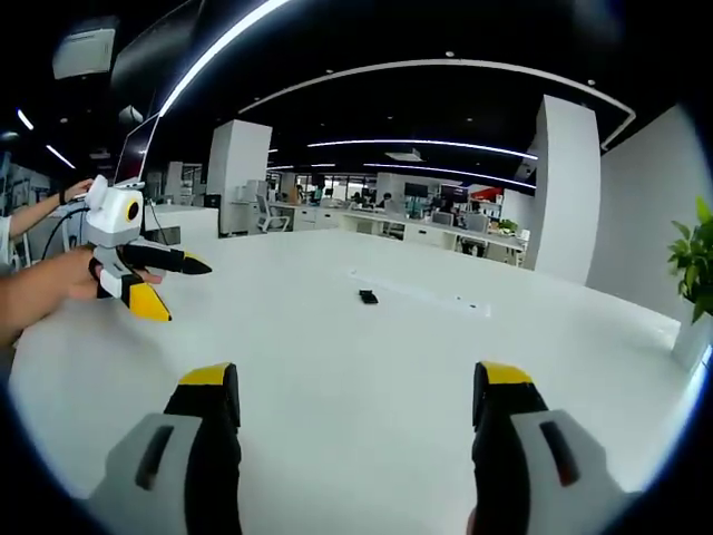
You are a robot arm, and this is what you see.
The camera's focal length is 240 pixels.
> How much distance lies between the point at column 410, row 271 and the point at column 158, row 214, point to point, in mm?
2006
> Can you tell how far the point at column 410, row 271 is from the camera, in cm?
51.4
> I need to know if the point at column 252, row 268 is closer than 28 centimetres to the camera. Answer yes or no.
No
